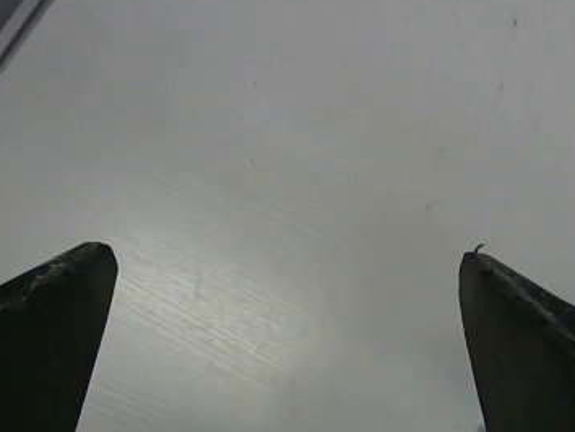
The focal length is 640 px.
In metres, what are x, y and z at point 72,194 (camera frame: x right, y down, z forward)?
(-0.132, -0.014, 0.396)

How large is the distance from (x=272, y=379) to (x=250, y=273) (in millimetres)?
63

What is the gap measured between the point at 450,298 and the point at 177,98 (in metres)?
0.217

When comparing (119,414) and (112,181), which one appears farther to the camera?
(112,181)

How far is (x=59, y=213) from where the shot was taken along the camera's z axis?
0.393 m

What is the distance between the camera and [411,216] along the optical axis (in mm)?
409

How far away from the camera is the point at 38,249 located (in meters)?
0.386

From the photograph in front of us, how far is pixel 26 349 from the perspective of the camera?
109 millimetres

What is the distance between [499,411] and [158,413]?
28.3 centimetres

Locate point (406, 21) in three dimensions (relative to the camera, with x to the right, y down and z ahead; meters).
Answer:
(0.085, -0.139, 0.447)

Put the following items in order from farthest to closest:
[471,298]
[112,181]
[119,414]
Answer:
[112,181] → [119,414] → [471,298]

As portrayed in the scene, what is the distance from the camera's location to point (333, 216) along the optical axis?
0.405 m

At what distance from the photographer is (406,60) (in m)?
0.439

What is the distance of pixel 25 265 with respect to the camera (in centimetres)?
38.3

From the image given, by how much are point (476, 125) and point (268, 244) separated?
0.164m

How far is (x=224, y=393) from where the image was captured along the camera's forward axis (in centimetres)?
37.2

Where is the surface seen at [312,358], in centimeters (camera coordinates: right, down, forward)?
(1.5, 8.4, 38.1)

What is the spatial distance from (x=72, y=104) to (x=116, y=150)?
43 millimetres

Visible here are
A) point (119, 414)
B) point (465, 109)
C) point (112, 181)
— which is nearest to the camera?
point (119, 414)

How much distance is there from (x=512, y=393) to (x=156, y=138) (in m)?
0.334

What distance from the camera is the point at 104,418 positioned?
14.30 inches

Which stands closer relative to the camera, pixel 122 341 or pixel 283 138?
pixel 122 341

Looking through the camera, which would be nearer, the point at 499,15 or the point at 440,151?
the point at 440,151
